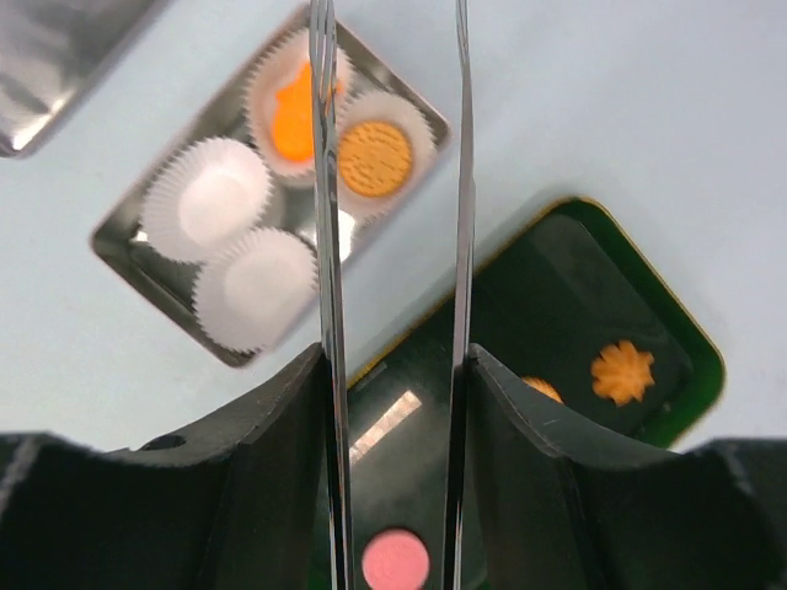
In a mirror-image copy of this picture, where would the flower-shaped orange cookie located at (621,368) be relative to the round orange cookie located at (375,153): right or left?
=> Left.
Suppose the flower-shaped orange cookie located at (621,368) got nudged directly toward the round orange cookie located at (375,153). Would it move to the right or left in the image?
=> Left.
